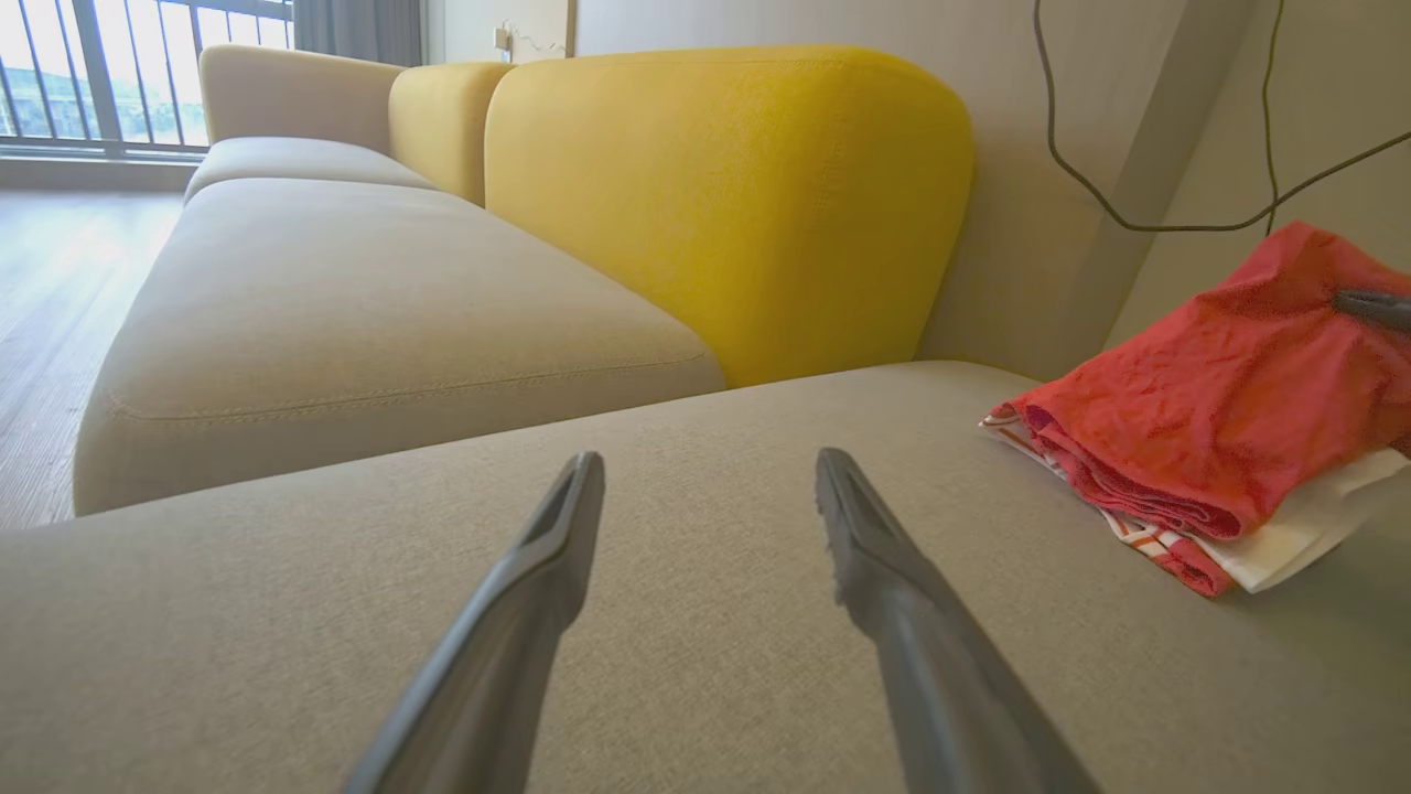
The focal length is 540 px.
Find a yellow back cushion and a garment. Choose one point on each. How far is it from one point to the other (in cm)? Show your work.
Yellow back cushion: pixel (715, 199), depth: about 67.0 cm
Garment: pixel (1213, 409), depth: about 31.0 cm
Offset in the image plane: about 39.6 cm
Depth offset = 67.0 - 31.0 = 36.0 cm
Straight-line distance = sqrt(offset in the image plane^2 + depth offset^2) = sqrt(39.6^2 + 36.0^2) = 53.5 cm
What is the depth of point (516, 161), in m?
1.176
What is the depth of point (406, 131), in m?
1.927
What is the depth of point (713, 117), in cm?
66.3
